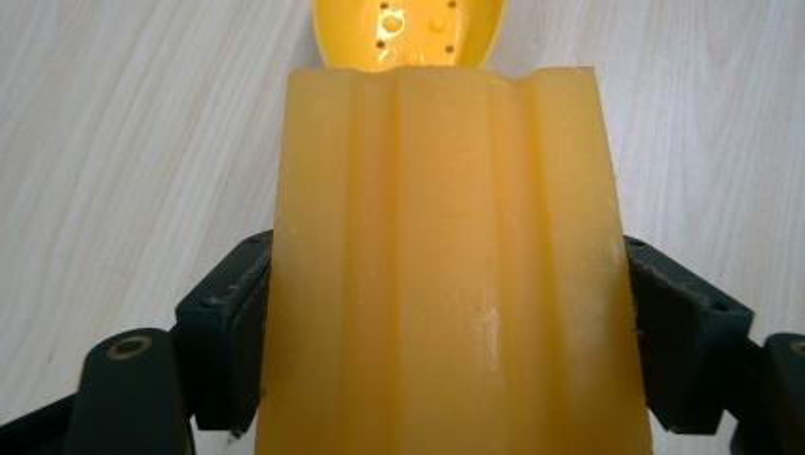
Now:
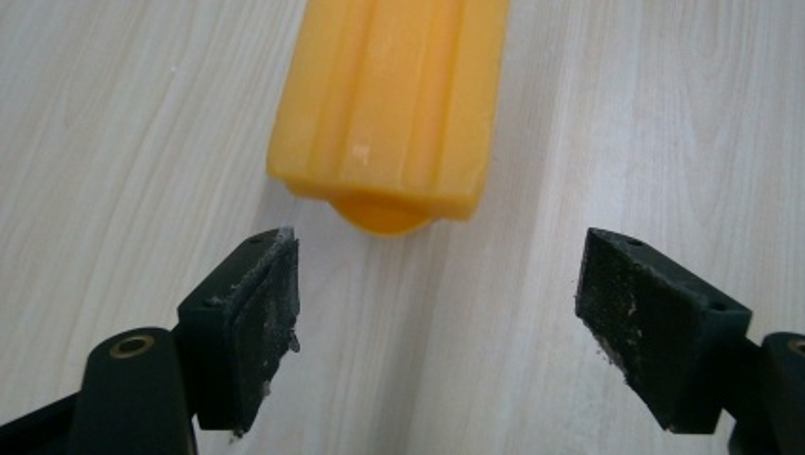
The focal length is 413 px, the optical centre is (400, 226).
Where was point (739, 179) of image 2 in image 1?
[749, 106]
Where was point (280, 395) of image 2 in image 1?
hidden
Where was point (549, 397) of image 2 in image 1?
hidden
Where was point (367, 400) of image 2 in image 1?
hidden
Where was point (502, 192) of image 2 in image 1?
hidden
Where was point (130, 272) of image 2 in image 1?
[119, 171]
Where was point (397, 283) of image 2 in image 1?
hidden
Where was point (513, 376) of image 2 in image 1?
hidden
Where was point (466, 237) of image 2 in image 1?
hidden
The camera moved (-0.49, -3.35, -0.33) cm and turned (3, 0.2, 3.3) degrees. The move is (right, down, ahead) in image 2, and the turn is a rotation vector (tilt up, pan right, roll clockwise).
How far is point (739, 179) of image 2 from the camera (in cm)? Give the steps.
In image 1: (749, 106)
Lens distortion: small
Corrected for the turn = (749, 106) rotated by (-3, -0.2, -3.3) degrees = (735, 110)
Shift in y = 110 - 179 = -69 px
Pixels from centre = 110 - 226 = -116 px
Depth = (focal length * move down - pixels from centre * move ahead) / shift = (413 * (-3.35) - (-116) * (-0.33)) / (-69) = (-1383.55 - 38.28) / (-69) = -1421.83 / (-69) = 20.6 cm
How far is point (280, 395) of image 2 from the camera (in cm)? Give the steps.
In image 1: hidden, so can't triangulate
Estimated depth ~ 19.5 cm
